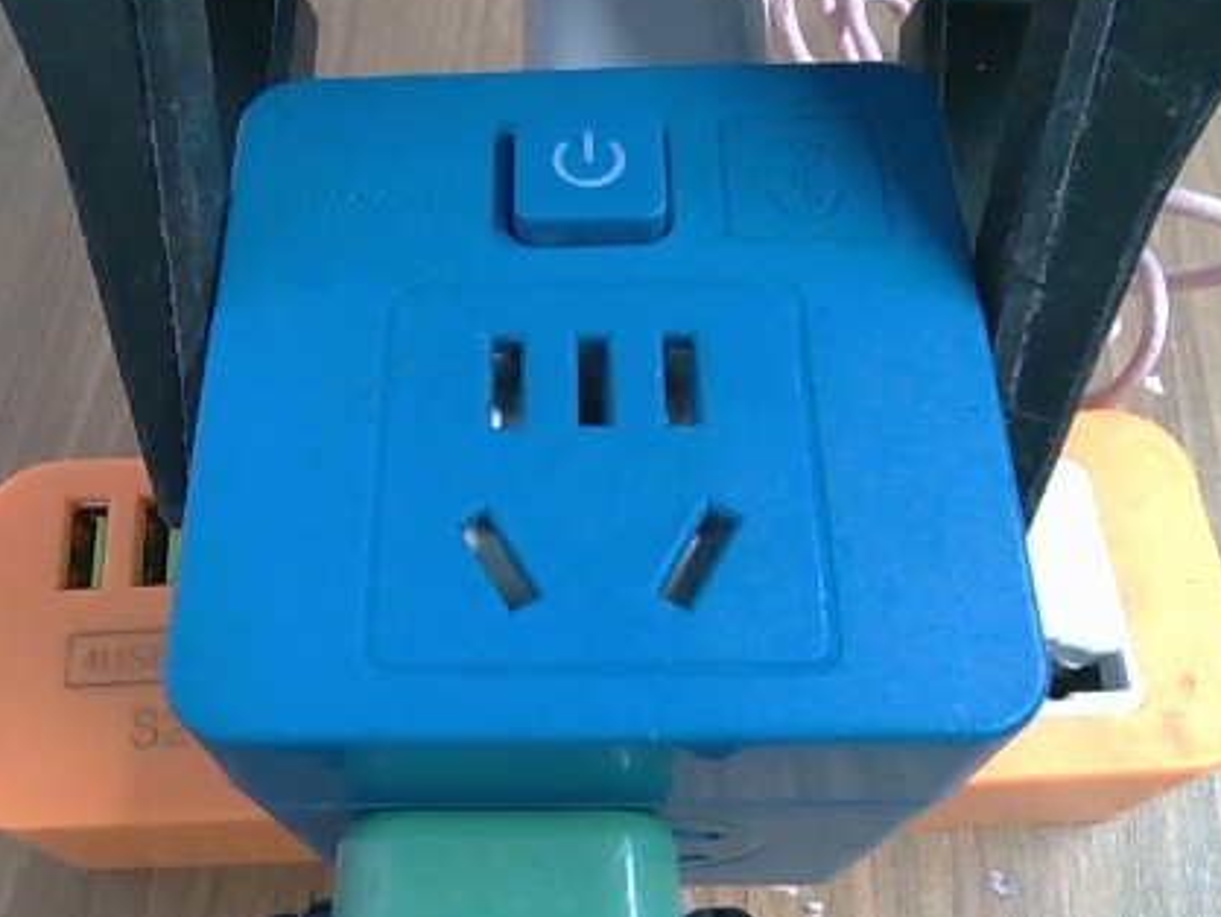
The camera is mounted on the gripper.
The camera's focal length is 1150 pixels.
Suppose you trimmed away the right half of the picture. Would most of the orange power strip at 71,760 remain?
yes
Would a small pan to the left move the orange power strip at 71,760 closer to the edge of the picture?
no
